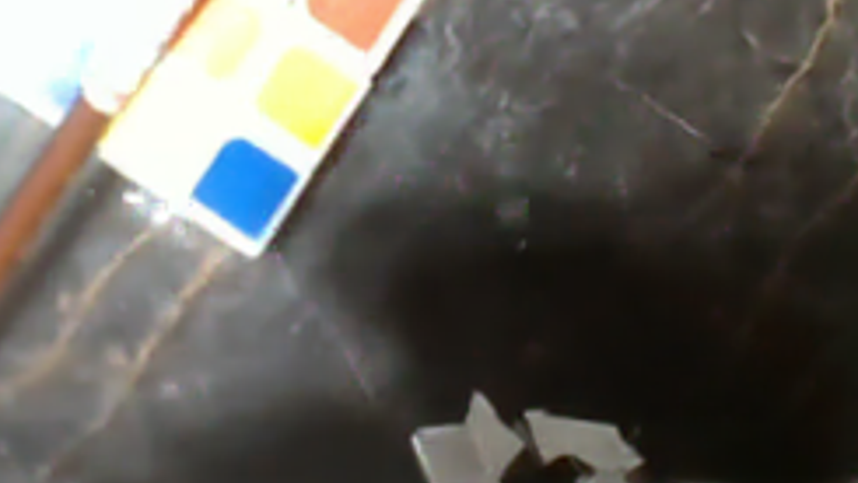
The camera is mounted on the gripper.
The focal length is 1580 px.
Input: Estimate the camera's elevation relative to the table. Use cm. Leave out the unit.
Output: 32.3
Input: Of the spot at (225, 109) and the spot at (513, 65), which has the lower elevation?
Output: spot at (513, 65)
